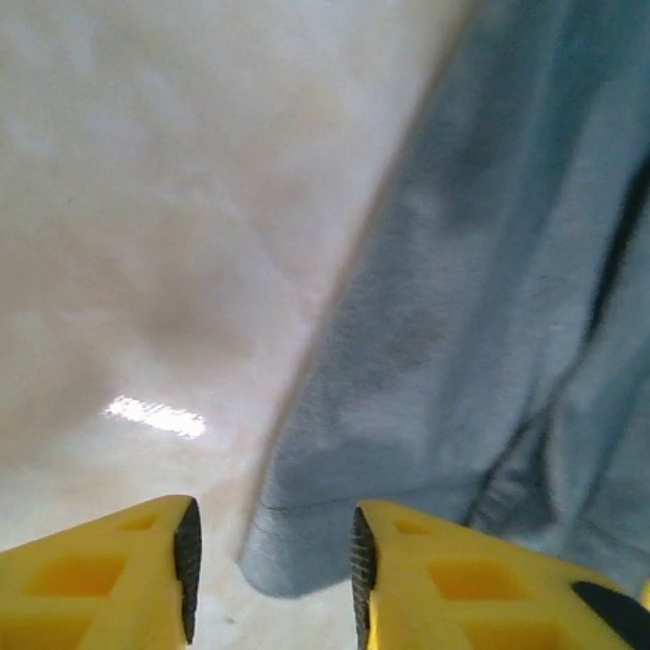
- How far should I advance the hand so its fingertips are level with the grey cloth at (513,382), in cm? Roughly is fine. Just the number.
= 7
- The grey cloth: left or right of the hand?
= right
